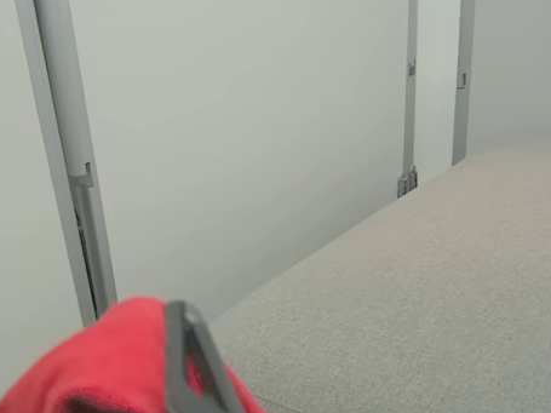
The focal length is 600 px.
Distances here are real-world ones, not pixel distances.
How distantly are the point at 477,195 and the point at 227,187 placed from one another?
1.288 feet

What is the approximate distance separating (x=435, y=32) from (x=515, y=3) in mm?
177

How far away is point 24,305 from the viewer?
70.7cm

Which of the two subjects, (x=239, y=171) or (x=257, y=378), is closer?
(x=257, y=378)

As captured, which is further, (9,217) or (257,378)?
(9,217)

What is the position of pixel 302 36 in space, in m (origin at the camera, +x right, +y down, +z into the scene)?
(0.046, -0.317, 1.185)

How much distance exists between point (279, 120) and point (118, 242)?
1.462 feet

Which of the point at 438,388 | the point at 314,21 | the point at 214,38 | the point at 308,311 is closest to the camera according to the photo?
the point at 438,388

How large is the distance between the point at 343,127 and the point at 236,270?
18.00 inches

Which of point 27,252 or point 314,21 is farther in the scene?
point 314,21

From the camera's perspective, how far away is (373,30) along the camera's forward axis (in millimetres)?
1436

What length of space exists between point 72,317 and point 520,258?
55.6 cm

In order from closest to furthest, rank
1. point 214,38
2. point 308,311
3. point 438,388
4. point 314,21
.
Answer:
1. point 438,388
2. point 308,311
3. point 214,38
4. point 314,21

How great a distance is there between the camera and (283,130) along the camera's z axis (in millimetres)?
1176

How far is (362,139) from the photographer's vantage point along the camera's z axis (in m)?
1.47

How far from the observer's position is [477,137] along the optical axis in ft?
4.90

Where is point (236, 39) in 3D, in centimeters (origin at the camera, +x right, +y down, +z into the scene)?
(-6.6, -27.4, 101.9)

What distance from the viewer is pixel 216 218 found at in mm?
1030

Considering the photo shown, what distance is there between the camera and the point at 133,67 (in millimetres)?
831

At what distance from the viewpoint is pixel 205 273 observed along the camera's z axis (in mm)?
1025

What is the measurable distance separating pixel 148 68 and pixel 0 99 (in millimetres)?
248

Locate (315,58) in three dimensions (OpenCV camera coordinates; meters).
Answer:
(0.074, -0.289, 1.242)

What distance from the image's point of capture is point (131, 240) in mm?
861
